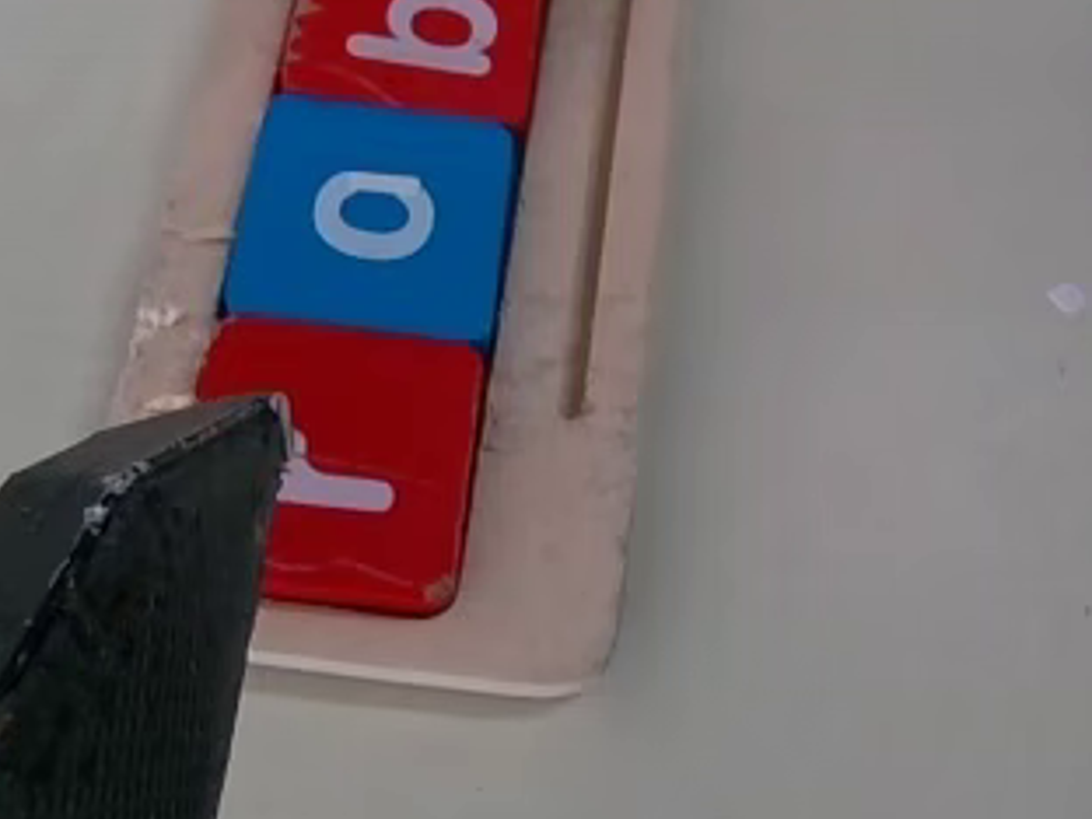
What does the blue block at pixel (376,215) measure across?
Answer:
3.0 centimeters
